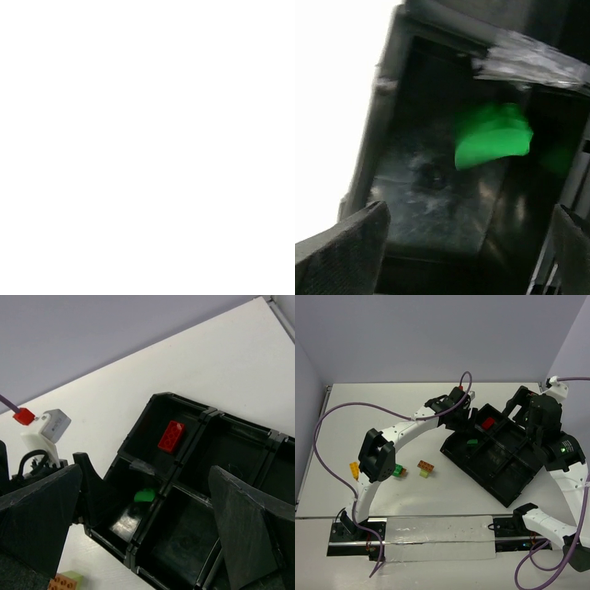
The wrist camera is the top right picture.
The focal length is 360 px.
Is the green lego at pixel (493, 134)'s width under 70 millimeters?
Yes.
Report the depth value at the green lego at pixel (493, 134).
Approx. 8.6 inches.
